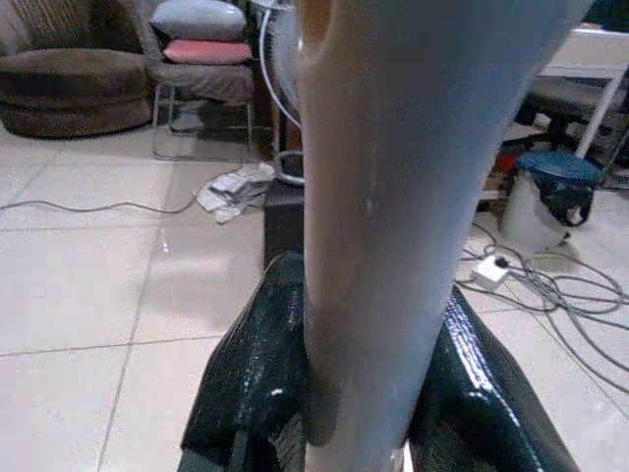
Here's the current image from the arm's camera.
Depth estimate for the spot at 91,408, please.
0.762 m
Tell me which of the spot at 140,394 and the spot at 277,156 sits nearer to the lens.
the spot at 140,394
Now determine: the spot at 611,282 or the spot at 74,415, which is farther from the camera?
the spot at 611,282
Work out whether the spot at 157,265 or the spot at 372,435 is the more distant one.
the spot at 157,265
